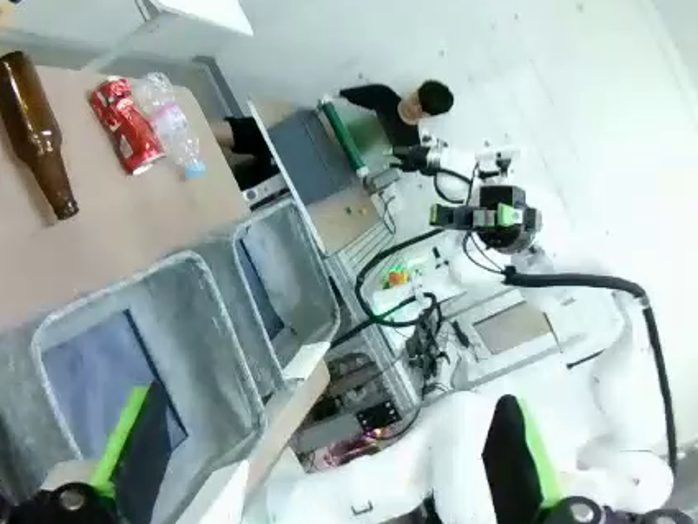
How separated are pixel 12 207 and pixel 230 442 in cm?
34.6

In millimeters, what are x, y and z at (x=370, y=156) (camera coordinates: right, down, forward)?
(82, -388, 2180)

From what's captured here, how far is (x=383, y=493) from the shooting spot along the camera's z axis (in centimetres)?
88.9

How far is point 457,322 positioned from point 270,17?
2230mm

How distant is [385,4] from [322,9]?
39.7 centimetres

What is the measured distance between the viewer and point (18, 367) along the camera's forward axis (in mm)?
365

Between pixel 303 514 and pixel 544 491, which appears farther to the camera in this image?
pixel 303 514

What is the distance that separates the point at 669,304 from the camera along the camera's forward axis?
341.4 cm

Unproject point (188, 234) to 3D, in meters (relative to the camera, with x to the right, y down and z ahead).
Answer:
(-0.230, -0.040, 0.831)

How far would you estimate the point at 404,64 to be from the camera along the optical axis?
3511 mm

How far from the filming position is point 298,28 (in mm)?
3582

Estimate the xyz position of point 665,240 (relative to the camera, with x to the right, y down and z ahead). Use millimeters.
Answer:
(1965, -127, 3331)

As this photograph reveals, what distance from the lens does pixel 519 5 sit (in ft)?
10.651

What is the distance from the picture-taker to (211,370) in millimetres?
644

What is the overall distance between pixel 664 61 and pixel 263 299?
126.58 inches

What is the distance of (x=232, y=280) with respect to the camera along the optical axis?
0.699 metres

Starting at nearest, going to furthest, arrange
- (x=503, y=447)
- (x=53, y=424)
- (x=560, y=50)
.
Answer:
(x=503, y=447)
(x=53, y=424)
(x=560, y=50)

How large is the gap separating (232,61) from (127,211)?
3.342 meters

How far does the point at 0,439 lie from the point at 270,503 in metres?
0.616

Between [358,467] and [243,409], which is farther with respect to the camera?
[358,467]

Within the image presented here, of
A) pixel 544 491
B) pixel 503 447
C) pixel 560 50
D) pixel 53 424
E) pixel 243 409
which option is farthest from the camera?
pixel 560 50

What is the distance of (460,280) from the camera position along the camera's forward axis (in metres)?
2.250

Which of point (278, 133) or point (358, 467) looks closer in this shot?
point (358, 467)
